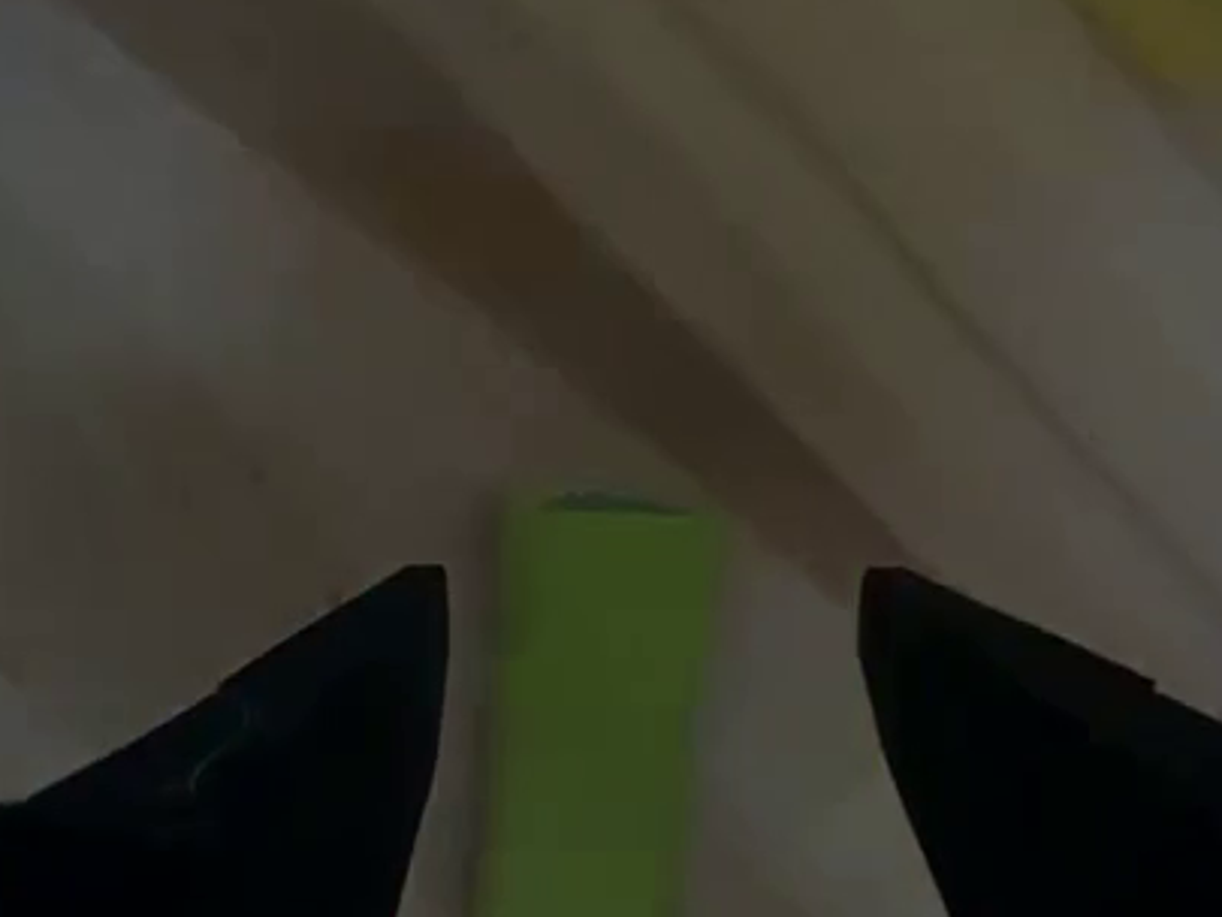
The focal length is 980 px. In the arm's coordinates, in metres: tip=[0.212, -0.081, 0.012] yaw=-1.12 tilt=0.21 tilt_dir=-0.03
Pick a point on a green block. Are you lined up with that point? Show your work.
Green block: at (598, 701)
Going straight down, the gripper lands at: (632, 548)
Error right in the picture ~ -0.004 m
Error up in the picture ~ -0.022 m
Picture right, in the arm's axes = (cos(yaw), sin(yaw)) = (cos(-1.12), sin(-1.12)) = (0.436, -0.900)
Picture up, in the arm's axes = (-sin(yaw), cos(yaw)) = (0.900, 0.436)
Move = error right * picture right + error up * picture up = -0.004 * (0.436, -0.900) + (-0.022) * (0.900, 0.436) = (-0.022, -0.006) m
New position = tip + move = (0.212, -0.081) + (-0.022, -0.006) = (0.190, -0.087) m
Length of the move = sqrt((-0.022)**2 + (-0.006)**2) = 0.023 m
Lined up (within 0.02 m)? 0.023 >= 0.02, so no
